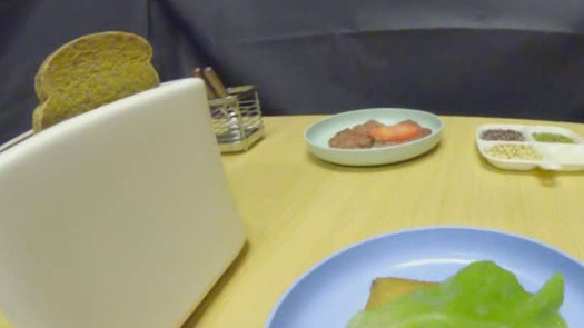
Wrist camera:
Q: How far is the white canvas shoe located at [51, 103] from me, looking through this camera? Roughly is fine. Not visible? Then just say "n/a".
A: n/a
Q: Find the white divided dish. Give the pixel, then the depth in cm. Not visible? Then just say "n/a".
A: [536, 146], 39 cm
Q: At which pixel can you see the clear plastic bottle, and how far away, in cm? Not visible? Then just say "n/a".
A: n/a
Q: What distance separates the point at [325, 133] from the camera? Roughly is fine.
A: Approximately 57 cm.
Q: Point to a wooden table. Not visible? Then just say "n/a".
A: [347, 217]
